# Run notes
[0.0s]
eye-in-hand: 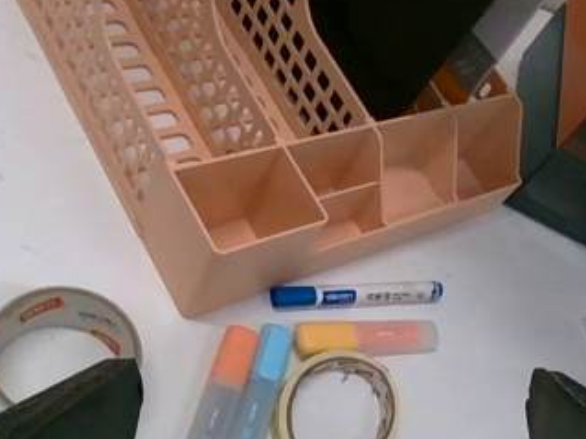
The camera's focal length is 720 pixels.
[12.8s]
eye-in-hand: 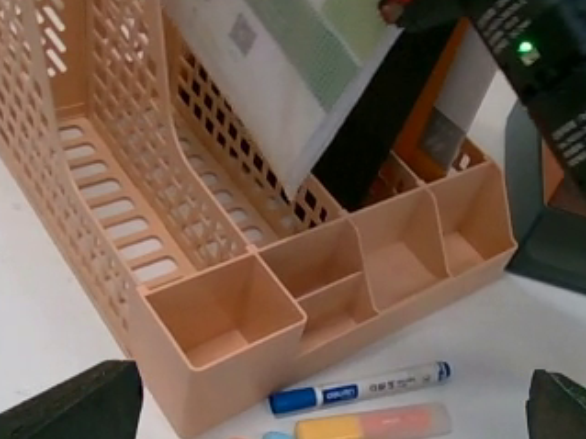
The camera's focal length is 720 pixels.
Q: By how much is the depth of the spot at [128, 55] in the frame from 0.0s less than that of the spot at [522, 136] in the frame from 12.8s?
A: 4.5 in
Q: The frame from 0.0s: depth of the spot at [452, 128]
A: 22.5 in
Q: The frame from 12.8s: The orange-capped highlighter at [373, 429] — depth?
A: 19.3 in
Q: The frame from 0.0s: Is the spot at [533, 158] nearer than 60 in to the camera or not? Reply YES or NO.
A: YES
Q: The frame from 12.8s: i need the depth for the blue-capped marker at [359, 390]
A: 20.2 in
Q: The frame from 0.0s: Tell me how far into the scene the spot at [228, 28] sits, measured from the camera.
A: 25.9 in
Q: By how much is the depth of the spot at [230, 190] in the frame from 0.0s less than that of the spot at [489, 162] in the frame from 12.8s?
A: 4.1 in
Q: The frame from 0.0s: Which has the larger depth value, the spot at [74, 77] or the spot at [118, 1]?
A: the spot at [118, 1]
